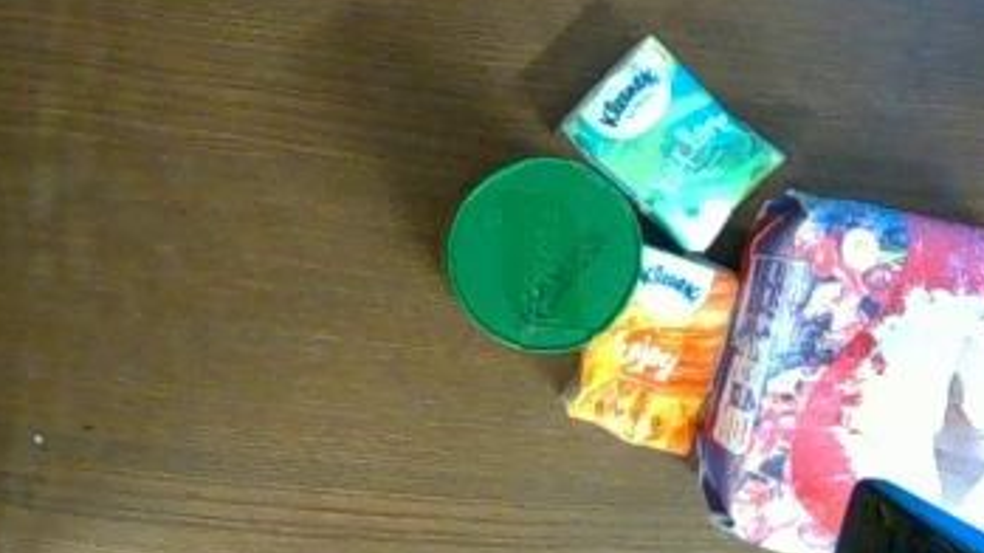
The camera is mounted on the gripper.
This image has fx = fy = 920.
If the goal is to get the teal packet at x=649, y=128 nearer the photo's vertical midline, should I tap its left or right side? Right
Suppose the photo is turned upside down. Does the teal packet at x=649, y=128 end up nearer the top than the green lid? No
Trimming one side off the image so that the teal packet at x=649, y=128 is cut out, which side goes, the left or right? Right
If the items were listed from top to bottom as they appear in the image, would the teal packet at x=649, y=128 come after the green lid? No
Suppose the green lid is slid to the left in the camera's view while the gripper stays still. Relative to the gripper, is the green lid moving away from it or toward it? Toward it
